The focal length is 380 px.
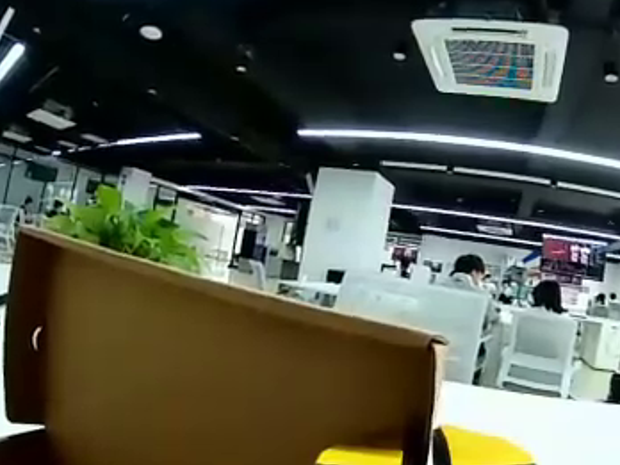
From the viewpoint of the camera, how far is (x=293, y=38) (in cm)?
275.7

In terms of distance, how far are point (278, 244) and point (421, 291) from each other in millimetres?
4272

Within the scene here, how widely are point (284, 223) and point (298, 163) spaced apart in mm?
871

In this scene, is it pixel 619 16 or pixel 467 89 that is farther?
pixel 467 89

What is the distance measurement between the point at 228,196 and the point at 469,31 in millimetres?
4174

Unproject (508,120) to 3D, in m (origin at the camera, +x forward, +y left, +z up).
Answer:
(3.139, -1.849, 1.131)

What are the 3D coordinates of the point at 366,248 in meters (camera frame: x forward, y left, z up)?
(5.004, -0.755, -0.216)

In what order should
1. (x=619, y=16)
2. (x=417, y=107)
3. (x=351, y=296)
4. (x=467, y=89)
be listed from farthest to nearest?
(x=417, y=107)
(x=467, y=89)
(x=619, y=16)
(x=351, y=296)

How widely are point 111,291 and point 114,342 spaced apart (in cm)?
2.6

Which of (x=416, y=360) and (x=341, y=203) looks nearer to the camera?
(x=416, y=360)

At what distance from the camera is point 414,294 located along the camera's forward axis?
1058mm

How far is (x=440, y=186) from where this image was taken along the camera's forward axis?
4755mm

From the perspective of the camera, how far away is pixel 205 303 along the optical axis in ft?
0.441

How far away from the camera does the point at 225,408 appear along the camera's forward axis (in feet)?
0.421

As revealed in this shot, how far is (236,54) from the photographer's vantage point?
3.109m

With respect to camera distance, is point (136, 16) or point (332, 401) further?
point (136, 16)

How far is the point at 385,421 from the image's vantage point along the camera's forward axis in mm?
96

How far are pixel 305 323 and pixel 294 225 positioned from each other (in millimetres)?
5088

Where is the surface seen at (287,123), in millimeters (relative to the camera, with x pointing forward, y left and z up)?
(4410, 310, 1298)

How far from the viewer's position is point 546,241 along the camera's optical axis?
2.860 meters

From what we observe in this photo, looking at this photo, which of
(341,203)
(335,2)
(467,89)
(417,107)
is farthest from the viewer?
(341,203)

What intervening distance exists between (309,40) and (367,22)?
55.5 centimetres

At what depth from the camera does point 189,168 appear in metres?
5.589
